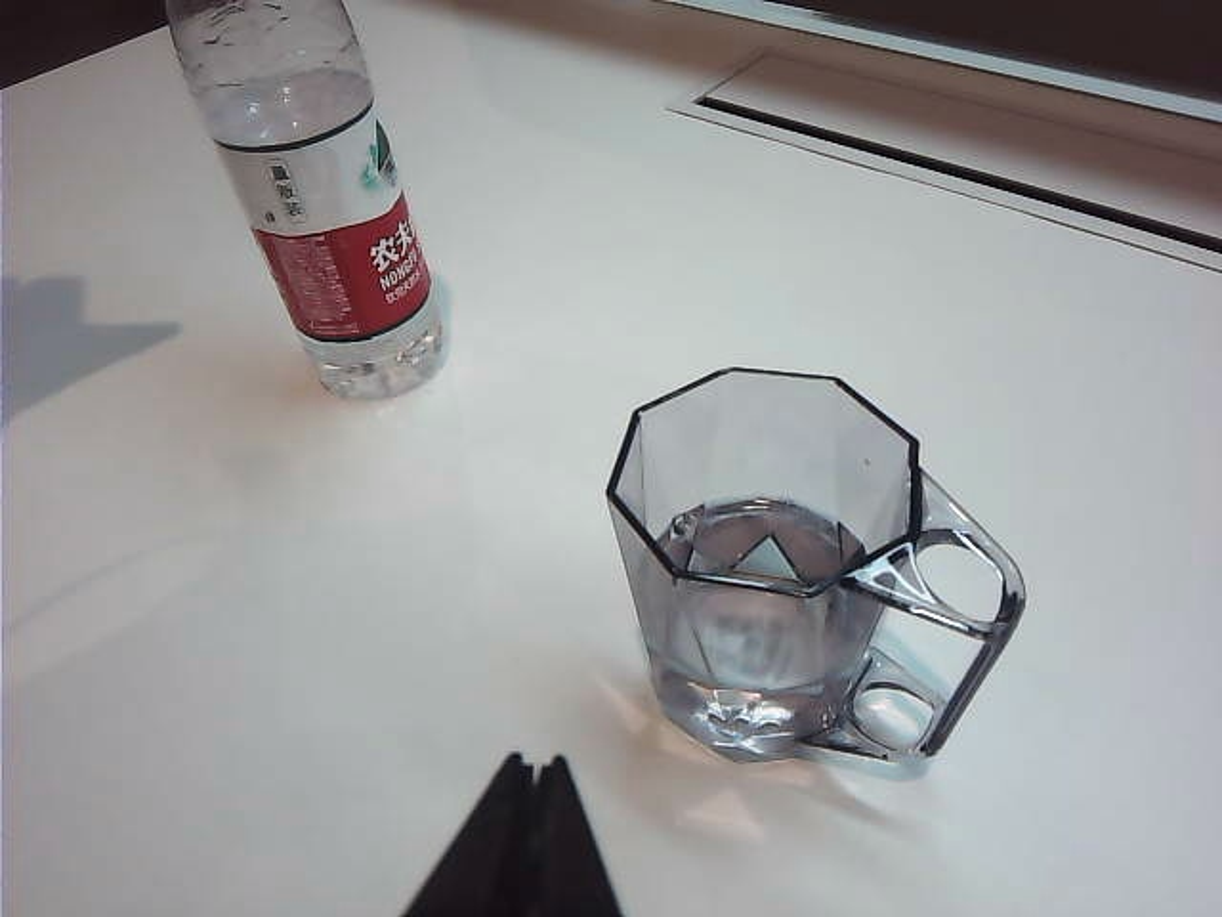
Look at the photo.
Set the gripper width for the mug at <778, 511>: how wide is it (cm)? Leave out the unit.
Answer: 9.4
From the camera, how far is the mug at <778, 511> (cm)? Leave out the unit.
Answer: 27.6
